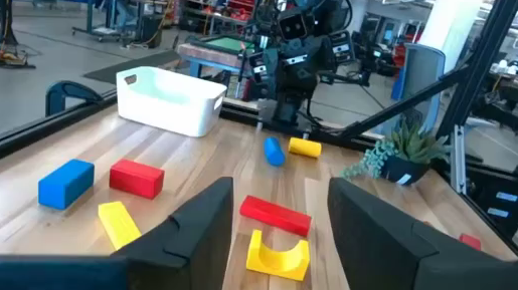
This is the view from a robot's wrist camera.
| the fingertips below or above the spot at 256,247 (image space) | above |
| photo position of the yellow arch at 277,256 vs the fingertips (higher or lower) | lower |
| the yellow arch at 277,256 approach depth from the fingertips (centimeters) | 18.8 |
